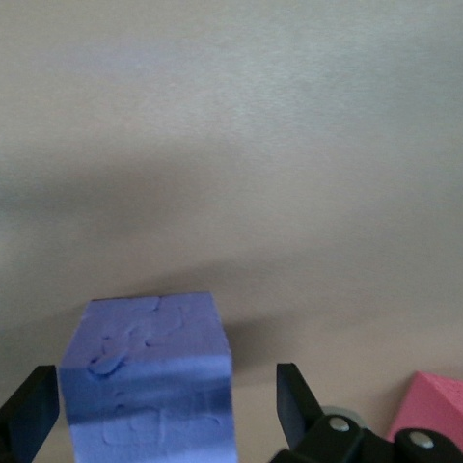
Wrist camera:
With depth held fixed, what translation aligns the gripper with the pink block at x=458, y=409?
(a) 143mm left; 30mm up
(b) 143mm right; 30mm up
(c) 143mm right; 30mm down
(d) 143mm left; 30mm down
c
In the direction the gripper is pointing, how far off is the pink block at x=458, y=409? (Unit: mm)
15mm
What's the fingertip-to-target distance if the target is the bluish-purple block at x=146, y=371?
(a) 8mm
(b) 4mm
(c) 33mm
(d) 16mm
c
